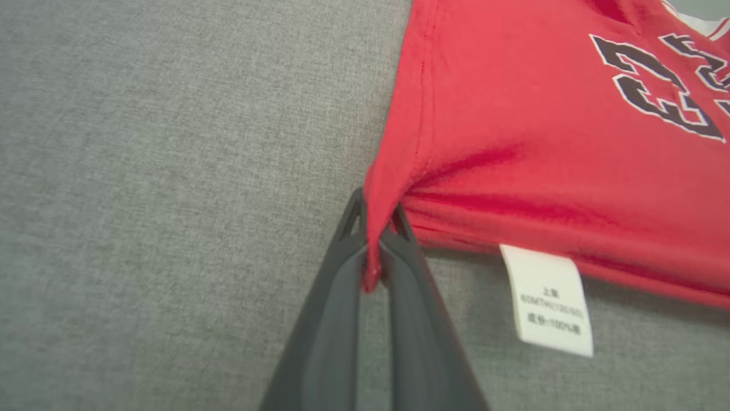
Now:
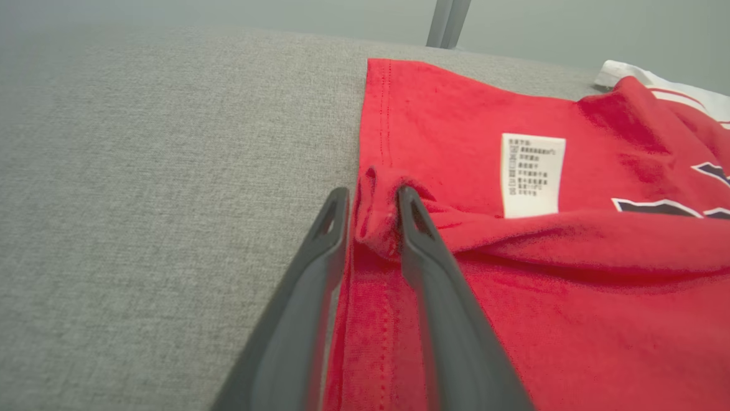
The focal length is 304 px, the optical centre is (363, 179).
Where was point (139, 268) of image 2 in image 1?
[252, 0]
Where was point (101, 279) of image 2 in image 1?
[227, 0]
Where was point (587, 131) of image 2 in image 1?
[581, 8]
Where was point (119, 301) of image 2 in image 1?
[242, 11]
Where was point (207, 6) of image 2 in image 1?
out of view
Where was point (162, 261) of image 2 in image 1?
[268, 0]
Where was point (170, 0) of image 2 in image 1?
out of view
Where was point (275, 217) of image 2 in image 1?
out of view
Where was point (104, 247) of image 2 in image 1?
out of view
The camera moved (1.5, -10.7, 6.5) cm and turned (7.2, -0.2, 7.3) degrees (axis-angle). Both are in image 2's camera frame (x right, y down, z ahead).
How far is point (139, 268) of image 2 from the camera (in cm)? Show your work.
Same point in image 1: (252, 0)
Lens distortion: small
Without the rotation = (252, 0) rotated by (-7.2, 0.2, -7.3) degrees = (242, 62)
Shift in y = 62 - 268 = -206 px
Pixels from centre = 62 - 179 = -117 px
Depth = (focal length * move down - pixels from centre * move ahead) / shift = (304 * (-10.7) - (-117) * 6.5) / (-206) = (-3252.8 - (-760.5)) / (-206) = -2492.3 / (-206) = 12.1 cm
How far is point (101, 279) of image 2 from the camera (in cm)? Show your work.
Same point in image 1: (227, 0)
Lens distortion: too large to triangulate
Depth ~ 11.3 cm
